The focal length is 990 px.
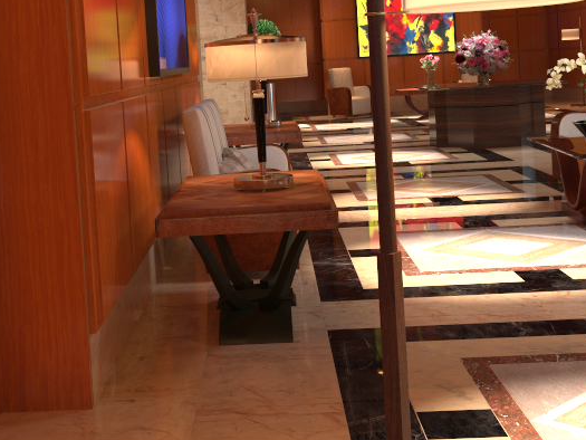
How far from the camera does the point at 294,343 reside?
4208 millimetres

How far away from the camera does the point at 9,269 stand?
3424mm

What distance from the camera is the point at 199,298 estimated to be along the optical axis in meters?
5.06

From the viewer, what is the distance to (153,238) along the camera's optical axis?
5031 millimetres

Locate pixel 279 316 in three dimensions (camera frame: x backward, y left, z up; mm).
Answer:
(-4304, 60, -408)

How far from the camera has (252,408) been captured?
11.4 feet

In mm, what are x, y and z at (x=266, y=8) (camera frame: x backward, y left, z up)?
(-22122, 592, 4785)

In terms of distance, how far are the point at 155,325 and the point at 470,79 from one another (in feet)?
52.7

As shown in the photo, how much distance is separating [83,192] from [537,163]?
7395mm

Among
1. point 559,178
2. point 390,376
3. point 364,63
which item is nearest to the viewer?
point 390,376

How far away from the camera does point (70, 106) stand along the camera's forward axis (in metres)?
3.34

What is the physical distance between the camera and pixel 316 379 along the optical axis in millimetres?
3740

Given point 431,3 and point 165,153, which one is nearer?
point 431,3

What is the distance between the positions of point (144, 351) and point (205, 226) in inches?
25.4

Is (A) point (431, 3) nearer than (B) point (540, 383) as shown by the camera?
Yes

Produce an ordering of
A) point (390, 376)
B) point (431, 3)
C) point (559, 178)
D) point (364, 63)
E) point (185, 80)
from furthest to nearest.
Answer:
point (364, 63)
point (559, 178)
point (185, 80)
point (390, 376)
point (431, 3)

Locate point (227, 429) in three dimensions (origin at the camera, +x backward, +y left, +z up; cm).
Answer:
(-328, 22, -67)

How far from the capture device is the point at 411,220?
7089 mm

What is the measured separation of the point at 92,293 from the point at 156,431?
537 millimetres

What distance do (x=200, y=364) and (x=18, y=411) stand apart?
0.76m

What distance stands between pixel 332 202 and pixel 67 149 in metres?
1.22

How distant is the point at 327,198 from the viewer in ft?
13.3
